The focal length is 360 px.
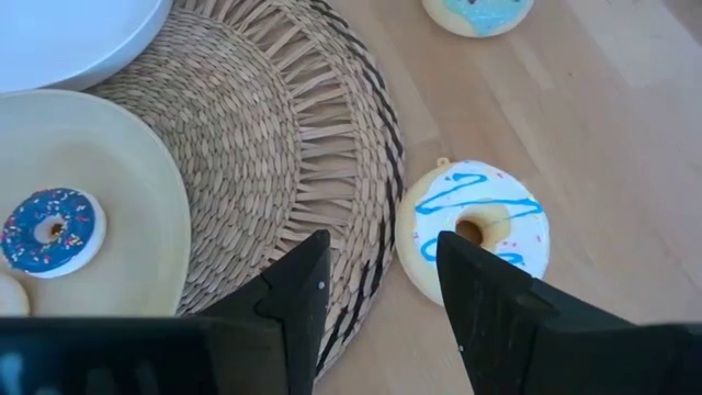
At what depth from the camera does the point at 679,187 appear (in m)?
0.225

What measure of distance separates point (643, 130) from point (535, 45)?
9.3cm

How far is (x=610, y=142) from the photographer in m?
0.235

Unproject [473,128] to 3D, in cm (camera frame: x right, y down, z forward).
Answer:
(8.2, -4.6, 23.9)

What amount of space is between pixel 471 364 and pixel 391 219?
0.134 meters

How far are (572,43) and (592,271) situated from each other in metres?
0.167

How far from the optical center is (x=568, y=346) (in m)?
0.052

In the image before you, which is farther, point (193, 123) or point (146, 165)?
point (193, 123)

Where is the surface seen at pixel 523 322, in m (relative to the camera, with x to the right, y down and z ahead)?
(0.030, 0.022, 0.063)

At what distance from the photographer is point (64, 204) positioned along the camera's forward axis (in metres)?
0.191

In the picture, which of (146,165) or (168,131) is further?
(168,131)

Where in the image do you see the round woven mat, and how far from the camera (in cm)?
(286, 165), 22.6 cm

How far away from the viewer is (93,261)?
201 millimetres

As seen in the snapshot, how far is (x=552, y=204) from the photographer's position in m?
0.223

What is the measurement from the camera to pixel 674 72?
252 mm

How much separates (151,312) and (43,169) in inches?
4.63

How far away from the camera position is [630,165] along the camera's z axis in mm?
230

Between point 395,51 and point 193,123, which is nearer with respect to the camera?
point 193,123
